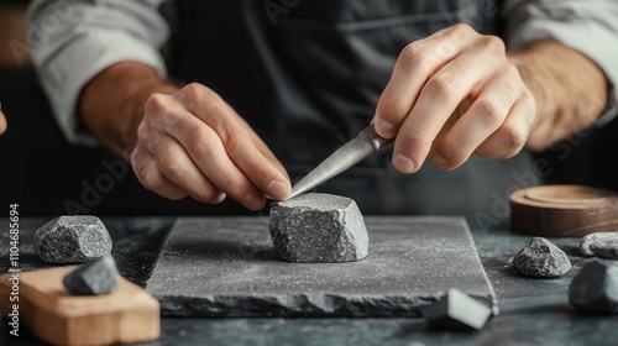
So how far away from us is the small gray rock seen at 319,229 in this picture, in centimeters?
128.4 centimeters.
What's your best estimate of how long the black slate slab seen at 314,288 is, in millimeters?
275 millimeters.
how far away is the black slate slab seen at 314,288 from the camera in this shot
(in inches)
46.9 inches.
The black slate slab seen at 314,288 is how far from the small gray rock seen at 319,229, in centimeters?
10.2 centimeters.
